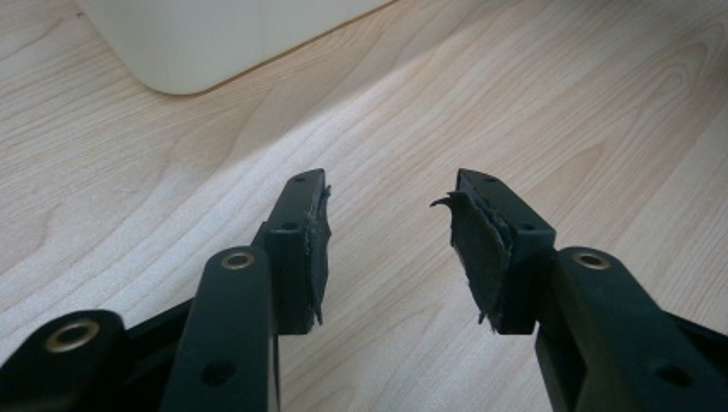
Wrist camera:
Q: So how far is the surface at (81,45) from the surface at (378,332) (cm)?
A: 20.1
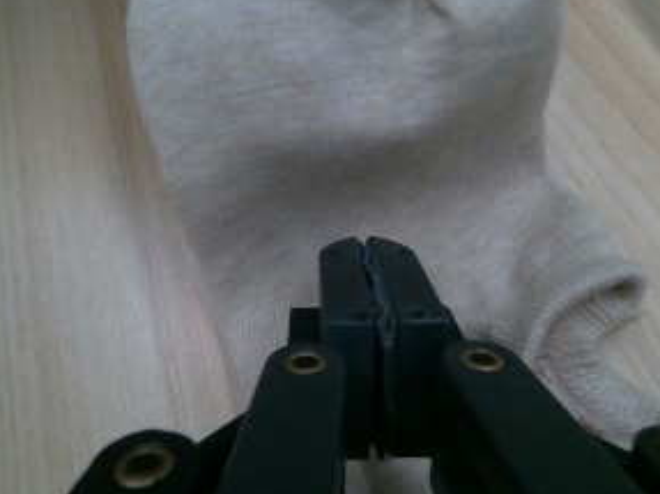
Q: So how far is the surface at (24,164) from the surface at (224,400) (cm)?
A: 8.3
